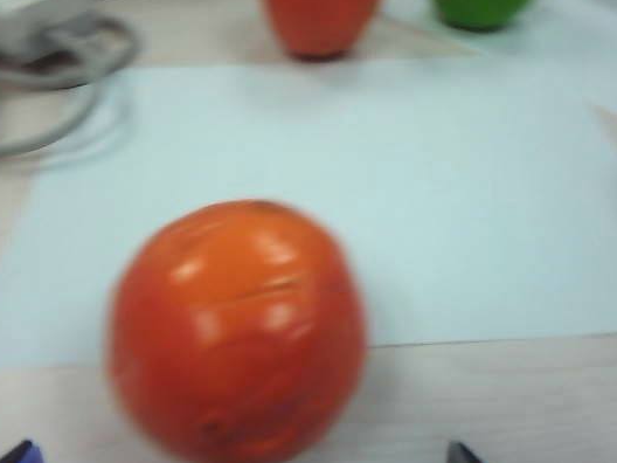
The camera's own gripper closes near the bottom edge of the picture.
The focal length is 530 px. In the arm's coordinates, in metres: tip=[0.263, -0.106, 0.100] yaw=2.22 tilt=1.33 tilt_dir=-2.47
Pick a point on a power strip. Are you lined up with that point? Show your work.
Power strip: pixel (0, 1)
Spot straight below the gripper: below the picture
Offset right in the picture: about -0.166 m
Offset up in the picture: about 0.271 m
Picture right, in the arm's axes = (cos(yaw), sin(yaw)) = (cos(2.22), sin(2.22)) = (-0.605, 0.797)
Picture up, in the arm's axes = (-sin(yaw), cos(yaw)) = (-0.797, -0.605)
Move = offset right * picture right + offset up * picture up = -0.166 * (-0.605, 0.797) + 0.271 * (-0.797, -0.605) = (-0.116, -0.296) m
Target = tip + move = (0.263, -0.106) + (-0.116, -0.296) = (0.147, -0.402) m
Distance to move = sqrt((-0.116)^2 + (-0.296)^2) = 0.318 m
Lined up (within 0.02 m)? 0.318 >= 0.02, so no
